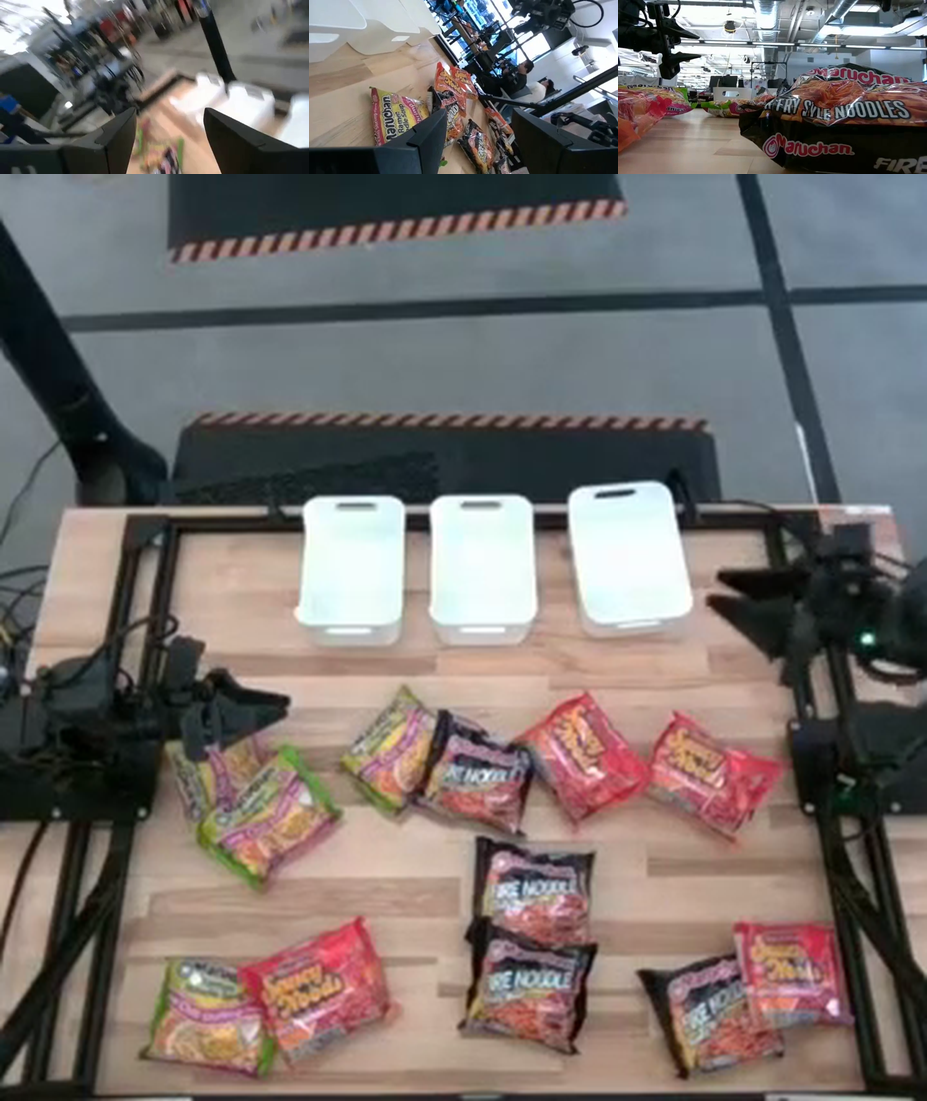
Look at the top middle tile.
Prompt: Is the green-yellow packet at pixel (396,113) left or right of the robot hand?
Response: left

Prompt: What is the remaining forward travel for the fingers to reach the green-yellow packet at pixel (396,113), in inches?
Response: 4.5

